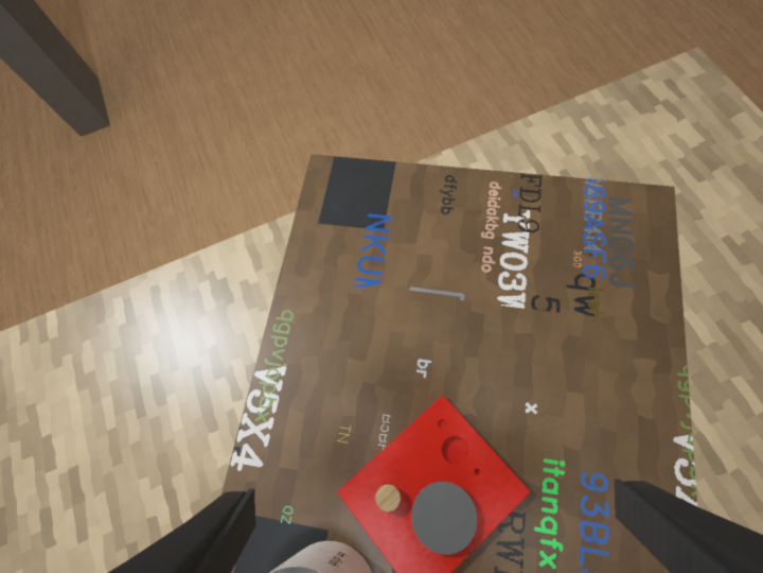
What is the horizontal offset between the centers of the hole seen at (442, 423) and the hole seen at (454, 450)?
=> Approx. 22 mm.
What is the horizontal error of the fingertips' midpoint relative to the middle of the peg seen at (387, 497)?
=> Approx. 31 mm.
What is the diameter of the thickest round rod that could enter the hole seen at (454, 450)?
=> Approx. 21 mm.
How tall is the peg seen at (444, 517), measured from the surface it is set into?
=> Approx. 8 mm.
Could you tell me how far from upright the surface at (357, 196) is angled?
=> Approx. 90°.
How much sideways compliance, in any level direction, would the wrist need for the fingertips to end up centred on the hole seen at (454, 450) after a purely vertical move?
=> Approx. 33 mm.
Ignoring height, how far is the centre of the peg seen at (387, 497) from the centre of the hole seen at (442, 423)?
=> Approx. 70 mm.
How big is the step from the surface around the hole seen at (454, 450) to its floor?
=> Approx. 6 mm.
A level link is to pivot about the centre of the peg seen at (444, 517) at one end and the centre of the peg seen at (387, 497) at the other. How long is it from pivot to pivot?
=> Approx. 44 mm.
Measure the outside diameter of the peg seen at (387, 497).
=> Approx. 19 mm.
